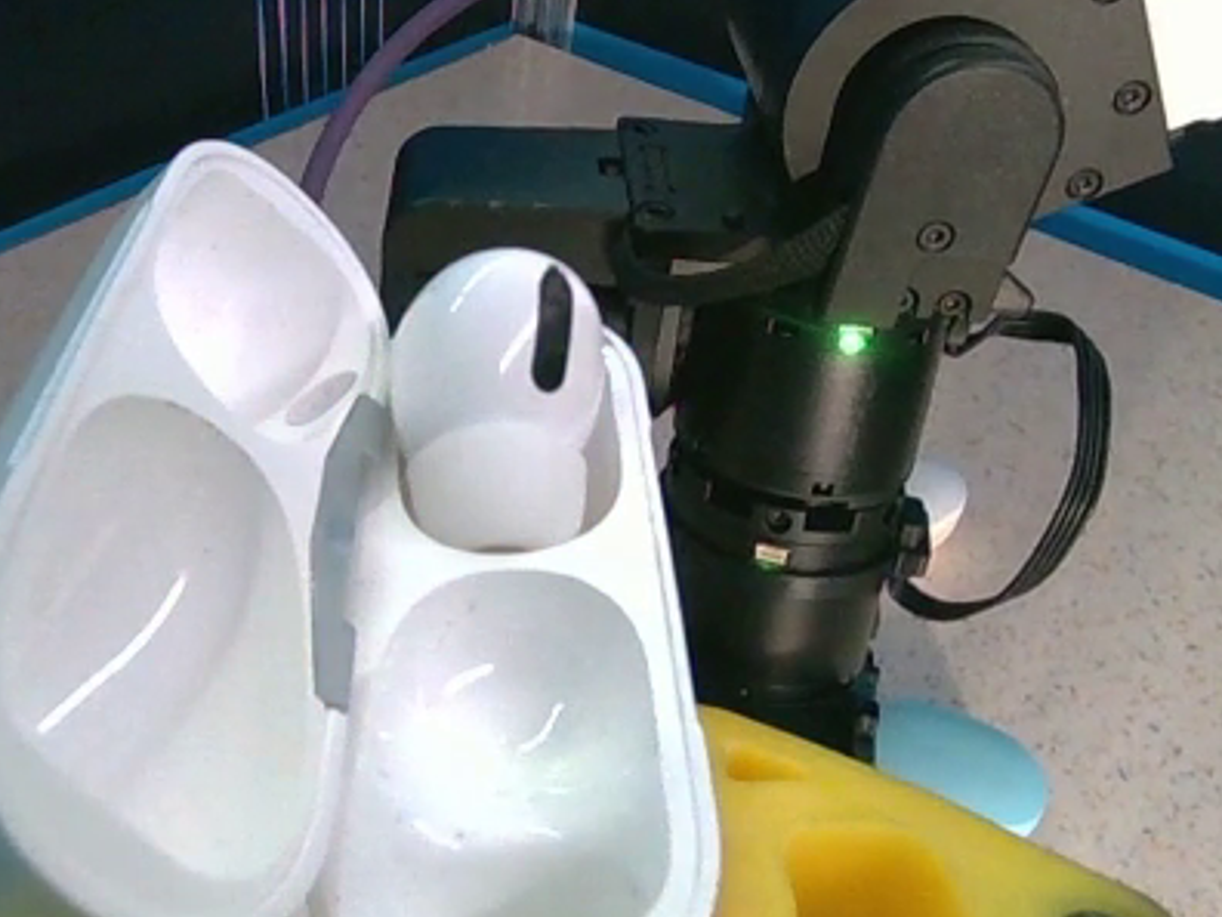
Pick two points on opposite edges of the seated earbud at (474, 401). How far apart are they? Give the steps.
Real size ~ 1.4 cm
Edges: (393, 401), (603, 401)
Apparent size = 603 - 393 = 210 px
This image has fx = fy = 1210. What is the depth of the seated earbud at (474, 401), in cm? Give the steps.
Distance = focal length * real size / apparent size = 1210 * 1.4 / 210 = 8.1 cm
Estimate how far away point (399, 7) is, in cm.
85.1
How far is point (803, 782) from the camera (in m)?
0.073
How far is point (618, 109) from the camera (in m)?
0.821
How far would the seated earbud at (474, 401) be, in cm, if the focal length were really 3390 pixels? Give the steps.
Distance = focal length * real size / apparent size = 3390 * 1.4 / 210 = 22.6 cm
